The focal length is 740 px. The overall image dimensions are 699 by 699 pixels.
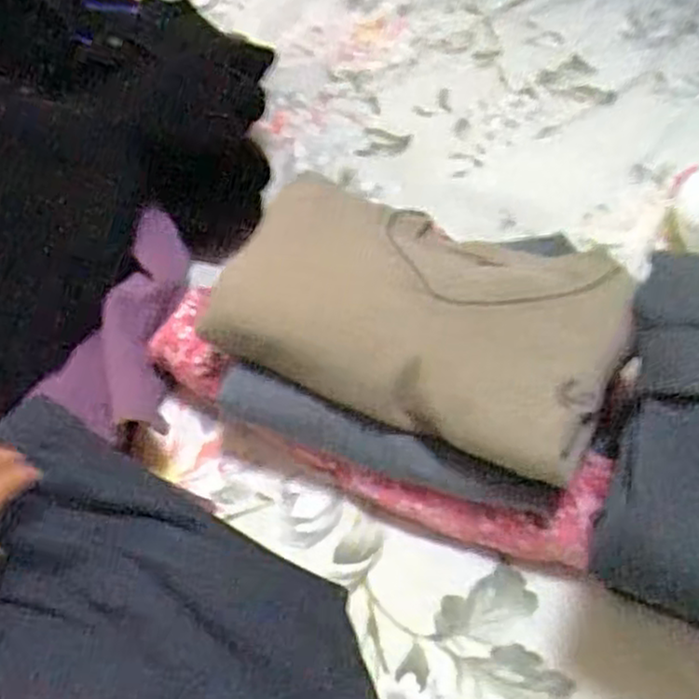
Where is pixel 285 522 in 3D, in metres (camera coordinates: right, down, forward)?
(-0.056, 0.150, 0.647)

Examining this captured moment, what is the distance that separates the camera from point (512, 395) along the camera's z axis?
564mm

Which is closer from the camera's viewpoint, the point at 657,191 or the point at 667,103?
the point at 657,191

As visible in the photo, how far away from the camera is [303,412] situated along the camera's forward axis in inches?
24.88

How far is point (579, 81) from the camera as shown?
3.362 ft

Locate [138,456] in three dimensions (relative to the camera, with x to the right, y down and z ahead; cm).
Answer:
(-19.1, 9.6, 67.2)

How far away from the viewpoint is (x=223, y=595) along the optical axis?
588 millimetres

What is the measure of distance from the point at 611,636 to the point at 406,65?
78.6cm

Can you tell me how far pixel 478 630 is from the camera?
1.928ft

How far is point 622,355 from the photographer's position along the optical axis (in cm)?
54.2

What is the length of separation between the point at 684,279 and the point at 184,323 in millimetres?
429

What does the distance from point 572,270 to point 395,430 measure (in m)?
0.217

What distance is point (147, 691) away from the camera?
560mm

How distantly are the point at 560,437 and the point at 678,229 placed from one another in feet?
1.330

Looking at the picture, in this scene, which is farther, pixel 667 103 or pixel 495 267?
pixel 667 103

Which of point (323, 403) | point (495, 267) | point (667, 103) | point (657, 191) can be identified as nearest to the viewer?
point (323, 403)

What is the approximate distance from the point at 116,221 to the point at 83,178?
64 mm

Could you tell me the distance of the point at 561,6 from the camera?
1.130 metres

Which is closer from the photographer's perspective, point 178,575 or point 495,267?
point 178,575

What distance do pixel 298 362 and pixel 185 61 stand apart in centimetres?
46.0

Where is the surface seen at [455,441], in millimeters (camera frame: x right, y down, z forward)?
(81, 71, 573)

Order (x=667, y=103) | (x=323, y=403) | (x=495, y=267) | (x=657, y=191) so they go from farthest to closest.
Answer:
(x=667, y=103) > (x=657, y=191) > (x=495, y=267) > (x=323, y=403)

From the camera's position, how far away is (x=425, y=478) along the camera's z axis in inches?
23.65
